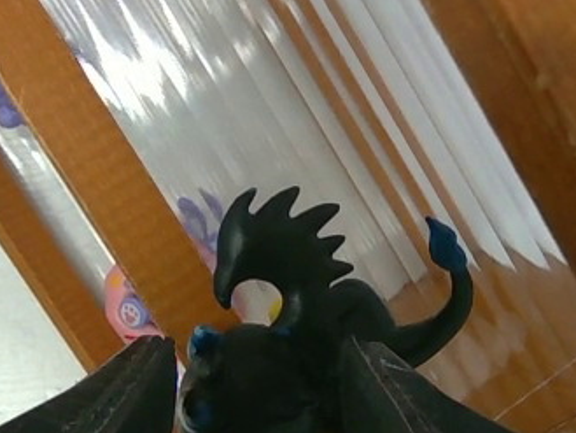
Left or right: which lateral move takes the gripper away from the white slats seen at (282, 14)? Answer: left
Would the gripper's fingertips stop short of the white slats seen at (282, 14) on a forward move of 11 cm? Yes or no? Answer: Yes.
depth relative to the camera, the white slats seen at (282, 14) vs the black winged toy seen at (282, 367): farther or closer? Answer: farther
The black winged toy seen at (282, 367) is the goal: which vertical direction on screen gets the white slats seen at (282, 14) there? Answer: down
